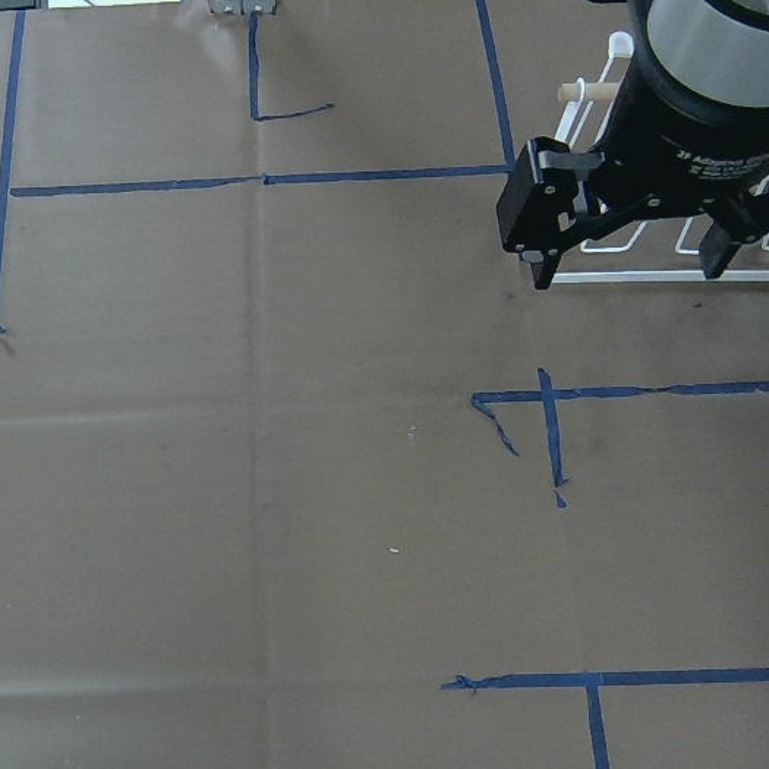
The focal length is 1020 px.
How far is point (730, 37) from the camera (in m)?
0.369
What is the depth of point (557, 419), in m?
0.865
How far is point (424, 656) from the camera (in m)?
0.789
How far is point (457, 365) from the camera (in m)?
0.890
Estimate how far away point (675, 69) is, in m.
0.397
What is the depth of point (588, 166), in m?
0.476
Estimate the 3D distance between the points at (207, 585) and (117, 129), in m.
0.479
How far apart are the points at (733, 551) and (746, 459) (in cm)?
8.2
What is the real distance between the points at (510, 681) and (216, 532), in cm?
25.6
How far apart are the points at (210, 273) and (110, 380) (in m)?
0.139
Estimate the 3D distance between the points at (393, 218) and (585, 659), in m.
0.426
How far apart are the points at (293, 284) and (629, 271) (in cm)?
29.9
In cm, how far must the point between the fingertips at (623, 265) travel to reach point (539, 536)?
31.6
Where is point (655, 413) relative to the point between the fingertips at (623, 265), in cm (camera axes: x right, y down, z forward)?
13.9, 7.9, 29.7
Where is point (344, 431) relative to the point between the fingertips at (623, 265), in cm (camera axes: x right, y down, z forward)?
-12.2, 9.4, 30.3
